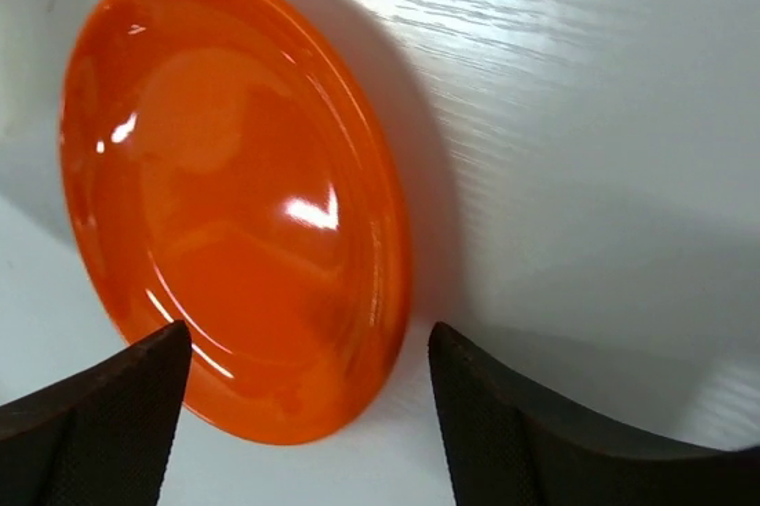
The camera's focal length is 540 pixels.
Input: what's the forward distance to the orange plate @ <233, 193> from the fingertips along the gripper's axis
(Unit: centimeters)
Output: Roughly 4.3 centimeters.
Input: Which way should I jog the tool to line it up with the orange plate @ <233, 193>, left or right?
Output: Left.
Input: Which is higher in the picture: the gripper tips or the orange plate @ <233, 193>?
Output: The orange plate @ <233, 193>.
